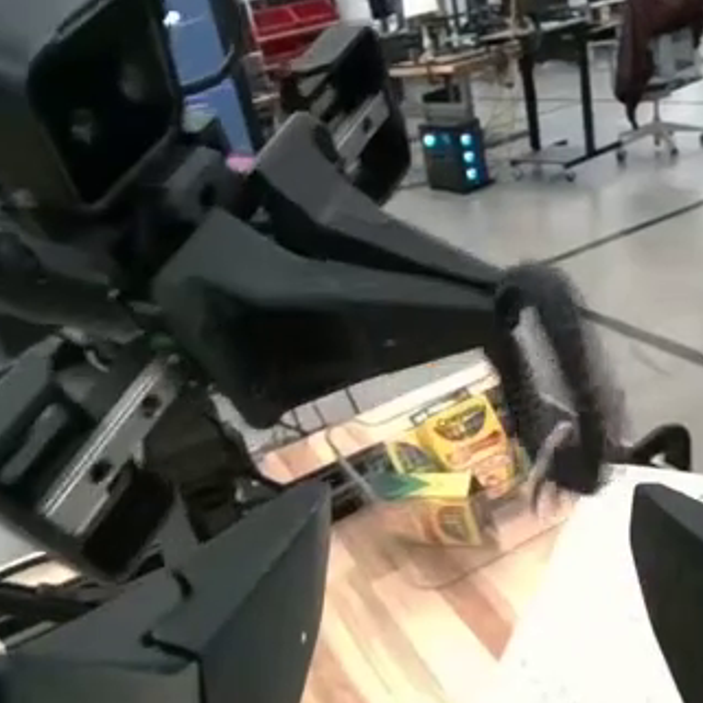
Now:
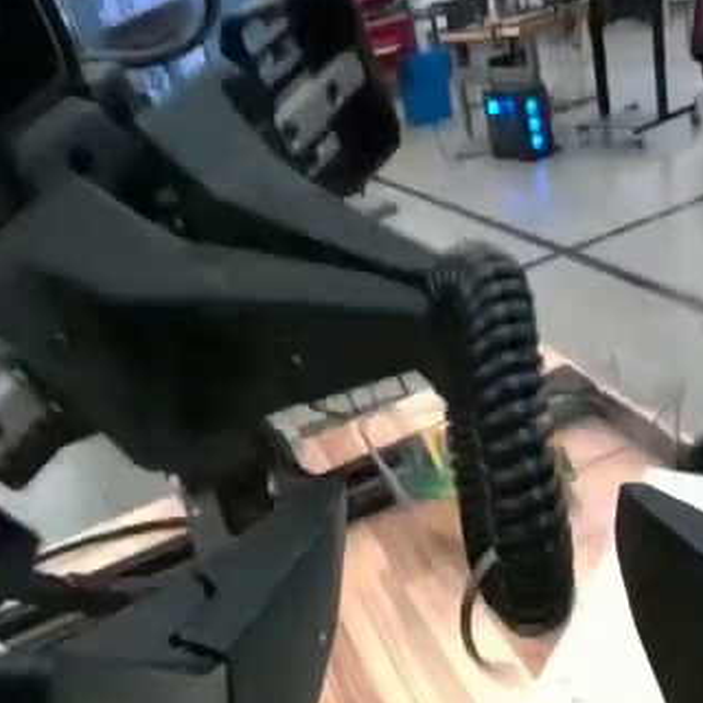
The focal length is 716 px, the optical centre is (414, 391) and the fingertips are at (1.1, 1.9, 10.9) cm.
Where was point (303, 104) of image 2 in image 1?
[348, 138]
